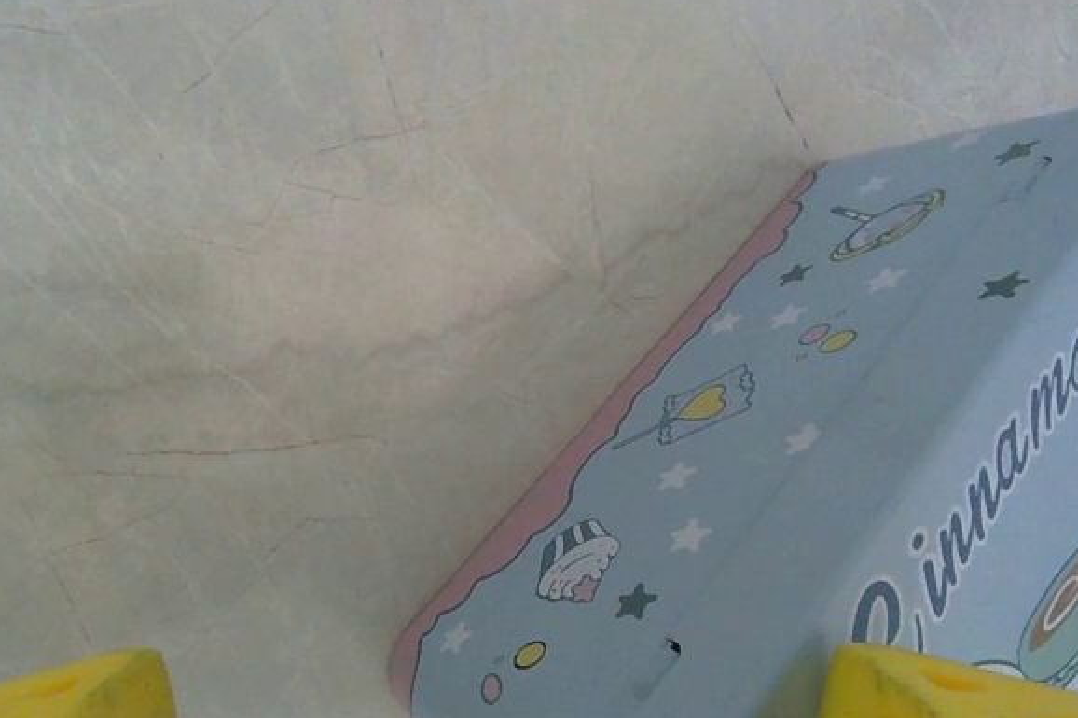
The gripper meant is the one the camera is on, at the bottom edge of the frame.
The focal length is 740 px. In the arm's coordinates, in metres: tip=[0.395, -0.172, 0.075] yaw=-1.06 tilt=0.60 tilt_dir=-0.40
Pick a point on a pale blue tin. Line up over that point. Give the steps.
Pale blue tin: pixel (780, 483)
Spot straight below the gripper: (354, 565)
Gap right in the picture ≈ 0.048 m
Gap up in the picture ≈ 0.021 m
Picture right, in the arm's axes = (cos(yaw), sin(yaw)) = (cos(-1.06), sin(-1.06)) = (0.489, -0.872)
Picture up, in the arm's axes = (-sin(yaw), cos(yaw)) = (0.872, 0.489)
Move = gap right * picture right + gap up * picture up = 0.048 * (0.489, -0.872) + 0.021 * (0.872, 0.489) = (0.042, -0.032) m
Goal = tip + move = (0.395, -0.172) + (0.042, -0.032) = (0.437, -0.204) m
Length of the move = sqrt(0.042^2 + (-0.032)^2) = 0.053 m
Lined up before the move (within 0.02 m)? 0.053 >= 0.02, so no
